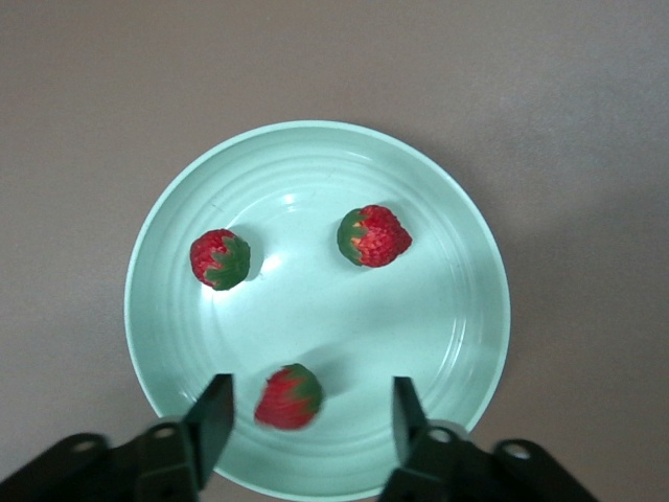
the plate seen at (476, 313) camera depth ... 210 millimeters
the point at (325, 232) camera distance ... 224 millimeters
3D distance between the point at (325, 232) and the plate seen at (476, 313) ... 90 millimeters
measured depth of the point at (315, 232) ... 224 millimeters
